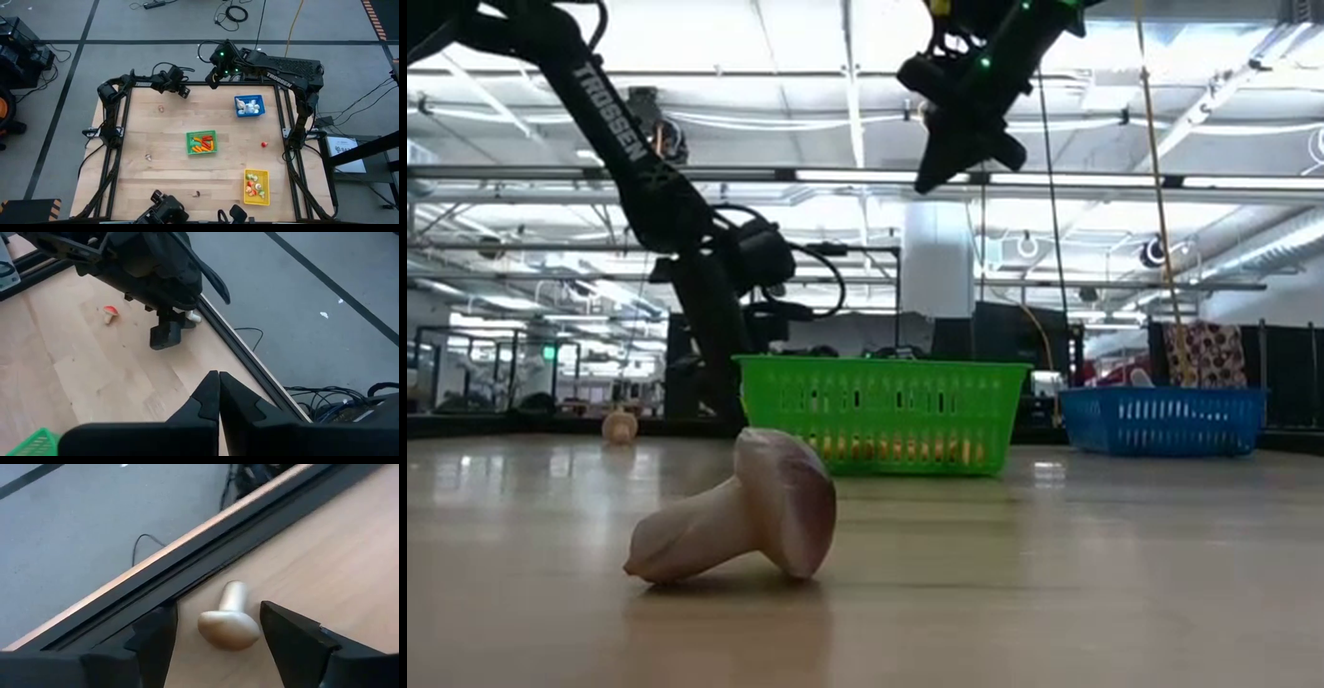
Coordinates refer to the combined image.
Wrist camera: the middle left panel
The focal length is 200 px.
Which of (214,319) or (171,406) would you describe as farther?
(214,319)

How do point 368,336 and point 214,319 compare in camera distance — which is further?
point 368,336

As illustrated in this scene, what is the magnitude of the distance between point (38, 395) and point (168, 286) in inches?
12.57

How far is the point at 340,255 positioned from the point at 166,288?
71.91 inches

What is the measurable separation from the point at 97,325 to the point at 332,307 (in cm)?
152.1

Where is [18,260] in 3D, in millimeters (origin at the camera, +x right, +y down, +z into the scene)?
(-419, -196, 460)

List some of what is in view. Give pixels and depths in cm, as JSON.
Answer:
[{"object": "red-capped mushroom", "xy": [110, 311], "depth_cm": 41.4}]

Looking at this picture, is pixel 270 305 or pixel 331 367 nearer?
pixel 331 367

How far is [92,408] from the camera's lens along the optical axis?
1.186ft

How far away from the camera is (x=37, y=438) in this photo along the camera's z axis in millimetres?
297

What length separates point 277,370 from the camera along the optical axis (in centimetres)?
125.2

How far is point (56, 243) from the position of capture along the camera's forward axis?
0.668 ft

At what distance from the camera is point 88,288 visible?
458mm

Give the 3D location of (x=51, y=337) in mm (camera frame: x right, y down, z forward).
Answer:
(-310, -17, 415)

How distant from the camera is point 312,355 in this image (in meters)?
1.283

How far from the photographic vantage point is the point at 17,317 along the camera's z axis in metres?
0.434

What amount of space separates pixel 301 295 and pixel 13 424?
159.6cm

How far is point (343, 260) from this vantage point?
1.557m
